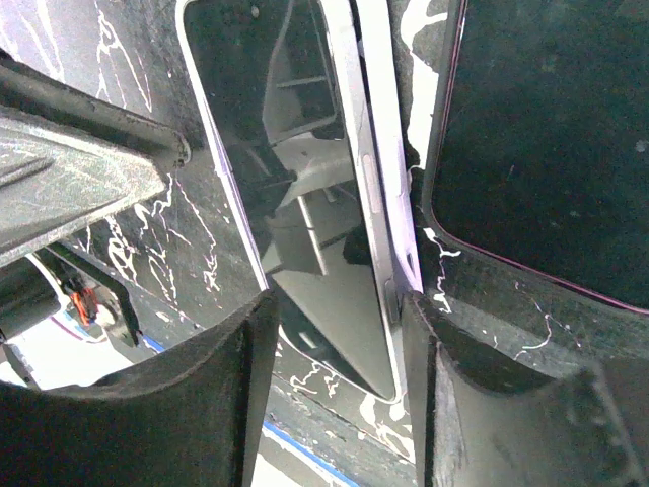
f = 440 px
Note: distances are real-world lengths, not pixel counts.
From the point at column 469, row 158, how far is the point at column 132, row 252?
0.244 metres.

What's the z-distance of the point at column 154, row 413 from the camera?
0.060 metres.

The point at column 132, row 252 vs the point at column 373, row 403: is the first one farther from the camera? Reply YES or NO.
YES.

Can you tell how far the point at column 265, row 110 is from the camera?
0.154 metres.

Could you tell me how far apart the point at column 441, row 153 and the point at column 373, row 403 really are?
0.146 metres.

